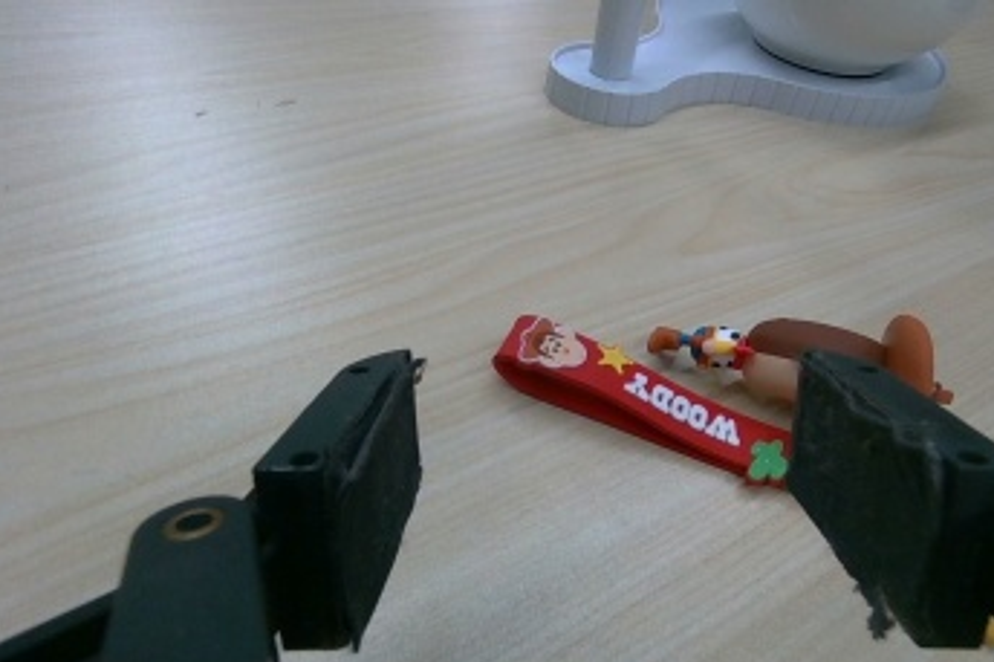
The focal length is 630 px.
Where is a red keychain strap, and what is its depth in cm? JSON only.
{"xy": [573, 371], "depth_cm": 16.0}
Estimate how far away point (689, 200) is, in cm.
24.5
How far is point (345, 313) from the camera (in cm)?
18.1
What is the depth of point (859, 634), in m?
0.135
